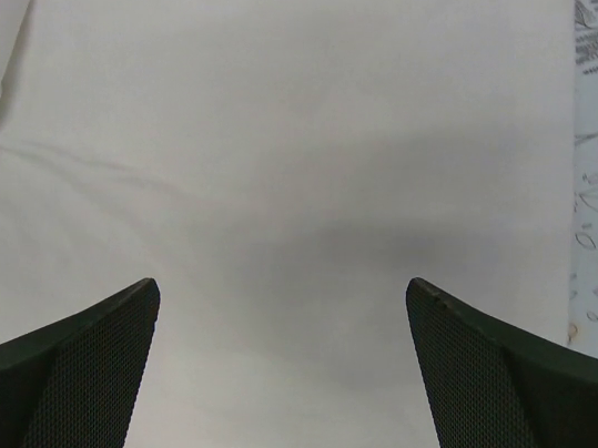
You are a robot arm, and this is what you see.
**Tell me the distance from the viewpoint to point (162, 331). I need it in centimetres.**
approx. 26.6 centimetres

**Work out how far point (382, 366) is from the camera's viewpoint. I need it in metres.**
approx. 0.235 metres

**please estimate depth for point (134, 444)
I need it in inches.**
approx. 11.2 inches

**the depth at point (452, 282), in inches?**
approx. 8.7 inches

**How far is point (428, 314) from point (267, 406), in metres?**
approx. 0.162 metres

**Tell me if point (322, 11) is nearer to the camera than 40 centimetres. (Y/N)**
Y

